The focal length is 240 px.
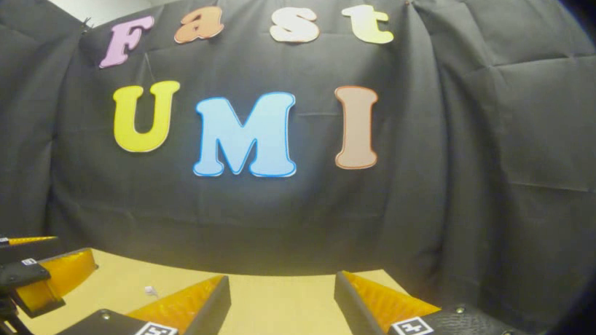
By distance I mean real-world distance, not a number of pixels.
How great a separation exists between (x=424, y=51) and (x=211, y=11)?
2.984 ft

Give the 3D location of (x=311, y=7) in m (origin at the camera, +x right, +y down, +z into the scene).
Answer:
(0.073, -0.765, 0.768)

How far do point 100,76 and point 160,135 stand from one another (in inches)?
21.34

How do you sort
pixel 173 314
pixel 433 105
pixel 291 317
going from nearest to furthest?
1. pixel 173 314
2. pixel 291 317
3. pixel 433 105

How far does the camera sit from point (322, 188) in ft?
2.342

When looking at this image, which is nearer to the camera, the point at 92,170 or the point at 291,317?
the point at 291,317

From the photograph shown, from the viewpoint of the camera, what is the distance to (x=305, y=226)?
28.15 inches

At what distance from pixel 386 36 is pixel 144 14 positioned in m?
1.155

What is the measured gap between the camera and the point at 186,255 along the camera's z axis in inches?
28.18

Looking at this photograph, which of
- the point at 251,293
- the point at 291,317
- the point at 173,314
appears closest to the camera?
the point at 173,314

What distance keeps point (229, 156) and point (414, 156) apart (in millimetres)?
601

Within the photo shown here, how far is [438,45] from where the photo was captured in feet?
2.259

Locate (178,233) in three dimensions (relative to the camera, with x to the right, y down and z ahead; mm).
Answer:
(-422, 267, 721)

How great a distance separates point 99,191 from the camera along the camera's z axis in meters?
0.701

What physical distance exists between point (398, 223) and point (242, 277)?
1.735 ft

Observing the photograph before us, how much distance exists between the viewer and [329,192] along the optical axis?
2.343 feet

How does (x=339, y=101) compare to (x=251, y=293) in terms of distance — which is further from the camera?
(x=339, y=101)

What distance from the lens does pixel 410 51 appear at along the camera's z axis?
0.731 m

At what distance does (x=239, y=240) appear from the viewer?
0.717m

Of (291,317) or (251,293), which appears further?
(251,293)

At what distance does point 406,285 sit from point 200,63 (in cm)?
119.0

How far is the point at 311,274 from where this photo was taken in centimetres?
71.5

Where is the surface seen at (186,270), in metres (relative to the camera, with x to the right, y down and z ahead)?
(-0.350, 0.377, 0.621)
